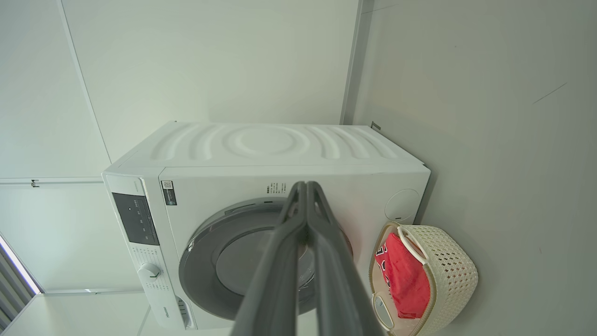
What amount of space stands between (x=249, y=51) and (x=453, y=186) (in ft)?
2.927

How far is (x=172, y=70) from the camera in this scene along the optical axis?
0.947m

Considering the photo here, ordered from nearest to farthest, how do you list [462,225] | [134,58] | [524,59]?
[524,59]
[462,225]
[134,58]

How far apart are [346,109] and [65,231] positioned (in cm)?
157.0

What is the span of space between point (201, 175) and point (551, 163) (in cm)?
65.0

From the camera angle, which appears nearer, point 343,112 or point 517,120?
point 517,120

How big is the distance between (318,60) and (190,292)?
97.6cm

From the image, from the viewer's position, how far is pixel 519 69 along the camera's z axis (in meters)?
0.379

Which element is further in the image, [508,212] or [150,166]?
[150,166]

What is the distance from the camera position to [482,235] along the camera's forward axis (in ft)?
1.528

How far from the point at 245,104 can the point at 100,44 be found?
58.1cm

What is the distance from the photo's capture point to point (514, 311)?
392 mm

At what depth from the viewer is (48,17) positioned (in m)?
0.775

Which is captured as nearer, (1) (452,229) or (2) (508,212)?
(2) (508,212)

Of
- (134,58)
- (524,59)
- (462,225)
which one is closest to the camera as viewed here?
(524,59)

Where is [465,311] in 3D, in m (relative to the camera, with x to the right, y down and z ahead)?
(0.372, 0.278, 0.495)

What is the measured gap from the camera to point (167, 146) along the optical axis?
26.35 inches

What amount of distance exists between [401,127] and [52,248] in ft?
5.978

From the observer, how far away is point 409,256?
49.4 cm

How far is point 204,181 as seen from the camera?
0.539 metres

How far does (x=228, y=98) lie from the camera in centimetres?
102.7

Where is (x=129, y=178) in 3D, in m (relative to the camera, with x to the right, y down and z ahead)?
(-0.382, -0.018, 0.518)

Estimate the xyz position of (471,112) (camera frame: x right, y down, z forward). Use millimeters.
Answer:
(375, -158, 486)
